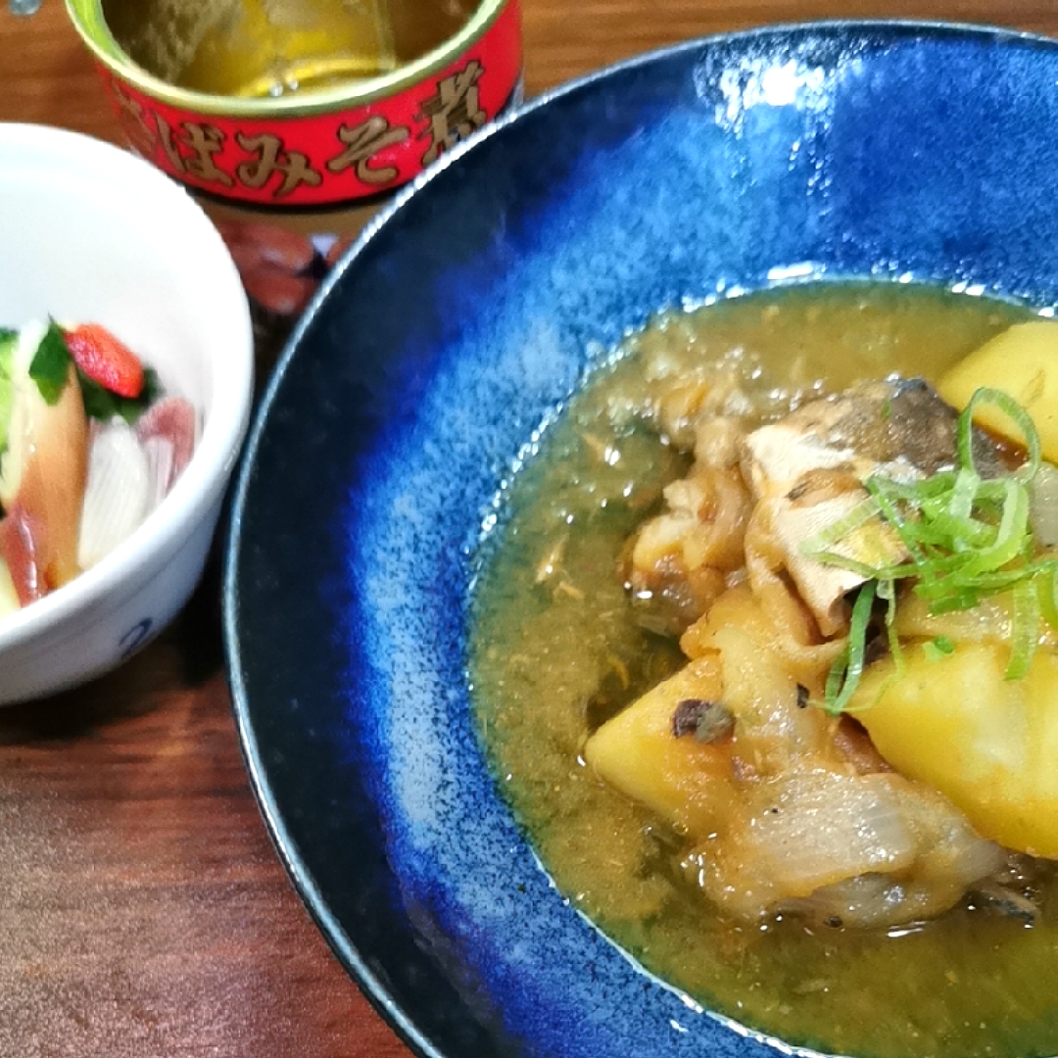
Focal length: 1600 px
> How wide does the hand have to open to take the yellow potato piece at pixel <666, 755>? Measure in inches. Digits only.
0.8
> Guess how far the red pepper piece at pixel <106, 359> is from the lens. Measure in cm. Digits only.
26.1
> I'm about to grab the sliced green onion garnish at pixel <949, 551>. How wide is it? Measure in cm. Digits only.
3.5
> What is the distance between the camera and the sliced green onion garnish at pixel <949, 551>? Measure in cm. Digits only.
23.2
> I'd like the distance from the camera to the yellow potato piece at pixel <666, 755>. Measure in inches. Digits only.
9.4
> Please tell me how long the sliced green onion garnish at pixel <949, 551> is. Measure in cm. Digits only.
5.0
